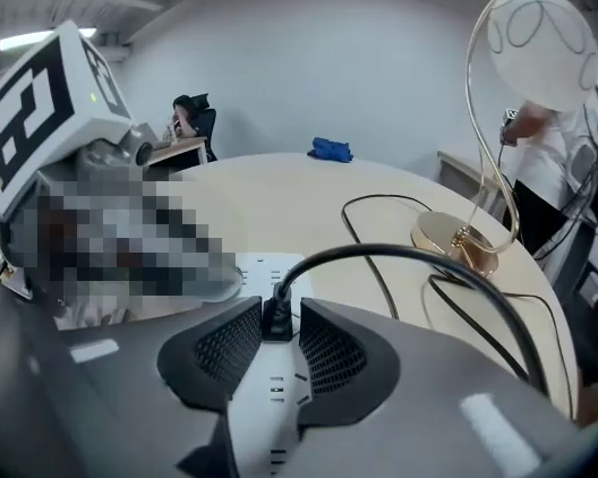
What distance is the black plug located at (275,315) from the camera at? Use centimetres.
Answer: 11.0 cm
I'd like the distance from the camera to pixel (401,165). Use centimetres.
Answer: 140.8 cm
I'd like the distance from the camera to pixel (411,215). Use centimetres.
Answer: 30.2 cm
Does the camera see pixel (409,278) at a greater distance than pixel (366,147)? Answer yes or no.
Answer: no
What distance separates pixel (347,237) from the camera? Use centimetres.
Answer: 24.9 cm
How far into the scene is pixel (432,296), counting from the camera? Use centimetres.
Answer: 17.2 cm
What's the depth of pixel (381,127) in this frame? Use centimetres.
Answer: 125.0 cm
